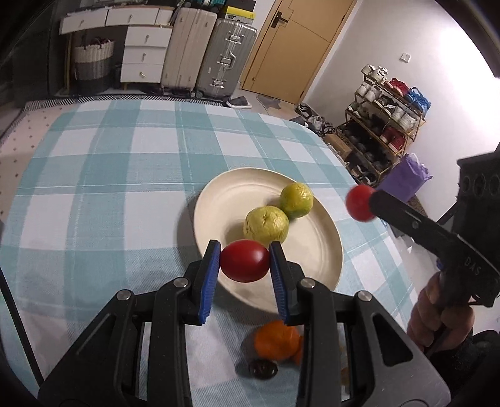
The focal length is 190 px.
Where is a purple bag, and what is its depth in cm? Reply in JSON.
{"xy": [408, 175], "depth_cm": 119.6}
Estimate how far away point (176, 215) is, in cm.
24.7
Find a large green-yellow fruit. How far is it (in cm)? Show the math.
Pixel: (266, 224)
Edge pixels: (246, 216), (287, 234)
Size in pixels = √((287 − 246)² + (234 − 216)²) = 45 px
True size ≈ 5.5 cm
Depth = focal length × true size / size in pixels = 190 × 5.5 / 45 = 23.2 cm
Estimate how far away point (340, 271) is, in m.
0.232
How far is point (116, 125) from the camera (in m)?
0.315
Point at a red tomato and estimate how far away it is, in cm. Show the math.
Pixel: (243, 259)
Edge pixels: (244, 239), (244, 282)
Size in pixels = 282 − 239 = 43 px
True size ≈ 2.7 cm
Depth = focal length × true size / size in pixels = 190 × 2.7 / 43 = 11.9 cm
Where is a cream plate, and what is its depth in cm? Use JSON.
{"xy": [313, 243], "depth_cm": 28.9}
